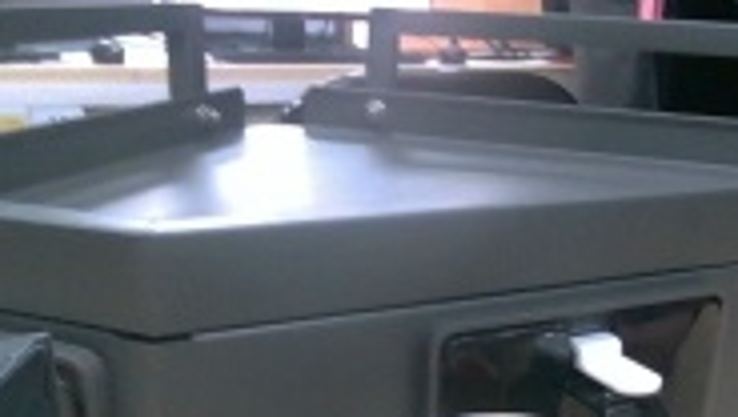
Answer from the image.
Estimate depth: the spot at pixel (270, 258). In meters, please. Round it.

0.19

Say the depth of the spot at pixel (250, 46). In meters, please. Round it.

2.09

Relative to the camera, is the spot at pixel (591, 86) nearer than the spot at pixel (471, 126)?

No

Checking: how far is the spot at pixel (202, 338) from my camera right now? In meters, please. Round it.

0.18

